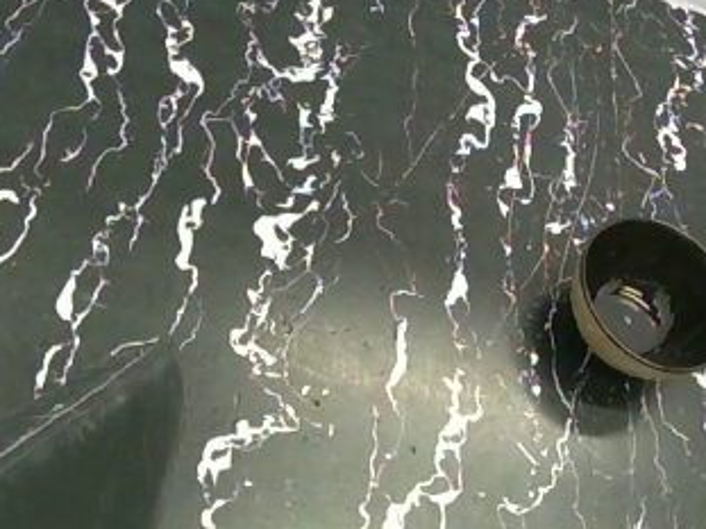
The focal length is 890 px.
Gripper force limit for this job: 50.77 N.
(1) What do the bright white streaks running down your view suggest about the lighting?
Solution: Strong glare reflecting off a shiny surface
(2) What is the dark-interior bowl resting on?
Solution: A shiny, dark greyish surface
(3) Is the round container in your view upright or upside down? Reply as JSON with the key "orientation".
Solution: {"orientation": "upright"}
(4) Find the distance between the black bowl @ (648, 298) and the camera. In cm, please.
Solution: 60.3
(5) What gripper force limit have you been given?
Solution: 50.77 N
(6) In this picture, how far from the camera is the spot at (296, 409) (cm)?
Solution: 52.7
